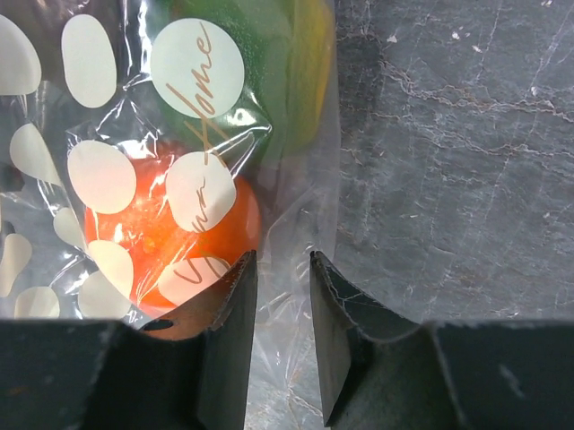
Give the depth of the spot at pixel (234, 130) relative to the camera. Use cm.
Estimated at 11.3 centimetres.
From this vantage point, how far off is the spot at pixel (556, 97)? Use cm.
About 14.6 centimetres from the camera.
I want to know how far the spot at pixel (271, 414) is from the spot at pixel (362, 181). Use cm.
Close to 15.4 centimetres.
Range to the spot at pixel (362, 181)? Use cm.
17.2 centimetres from the camera.
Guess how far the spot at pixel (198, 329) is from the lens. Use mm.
71 millimetres, roughly.
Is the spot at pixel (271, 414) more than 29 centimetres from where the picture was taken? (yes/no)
No.
